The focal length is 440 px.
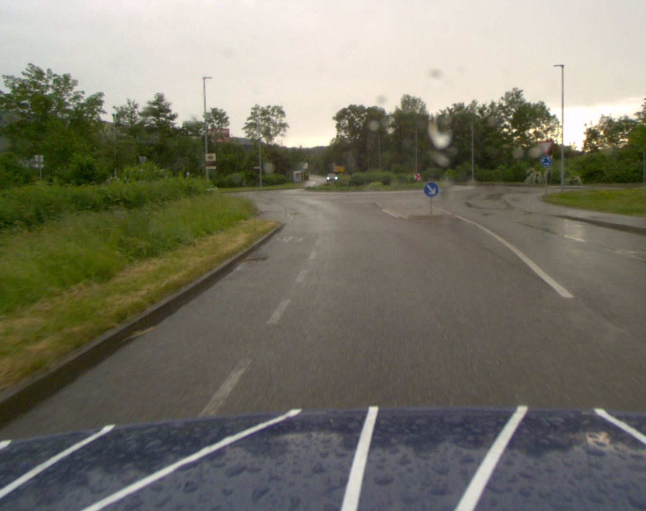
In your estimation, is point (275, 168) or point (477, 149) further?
point (275, 168)

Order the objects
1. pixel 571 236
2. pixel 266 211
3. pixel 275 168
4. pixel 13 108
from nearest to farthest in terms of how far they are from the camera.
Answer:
pixel 571 236 → pixel 266 211 → pixel 13 108 → pixel 275 168

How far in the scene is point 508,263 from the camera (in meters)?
7.80

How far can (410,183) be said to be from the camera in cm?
3531

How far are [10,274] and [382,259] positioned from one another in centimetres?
591

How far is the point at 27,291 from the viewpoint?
19.3ft

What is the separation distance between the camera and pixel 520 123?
5255 cm

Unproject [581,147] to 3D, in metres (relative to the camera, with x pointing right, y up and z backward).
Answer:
(36.27, 14.72, -56.24)

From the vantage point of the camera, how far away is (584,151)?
55.6 meters

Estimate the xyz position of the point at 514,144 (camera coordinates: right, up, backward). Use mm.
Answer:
(24995, 14147, -52965)

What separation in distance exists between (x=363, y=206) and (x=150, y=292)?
1759cm

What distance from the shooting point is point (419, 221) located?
51.3 ft

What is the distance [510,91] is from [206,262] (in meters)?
57.2

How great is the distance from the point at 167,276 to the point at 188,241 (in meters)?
2.86

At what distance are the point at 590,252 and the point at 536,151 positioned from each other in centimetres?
5174

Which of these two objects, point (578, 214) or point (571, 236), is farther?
point (578, 214)

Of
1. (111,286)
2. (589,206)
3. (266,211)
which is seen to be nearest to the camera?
(111,286)

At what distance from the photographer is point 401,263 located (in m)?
8.46

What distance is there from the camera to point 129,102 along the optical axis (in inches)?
2546

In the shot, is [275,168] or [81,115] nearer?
[81,115]

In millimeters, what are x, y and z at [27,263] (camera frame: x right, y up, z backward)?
(-3927, -50, -6604)

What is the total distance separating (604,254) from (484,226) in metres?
5.21

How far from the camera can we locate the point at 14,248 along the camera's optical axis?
707 centimetres
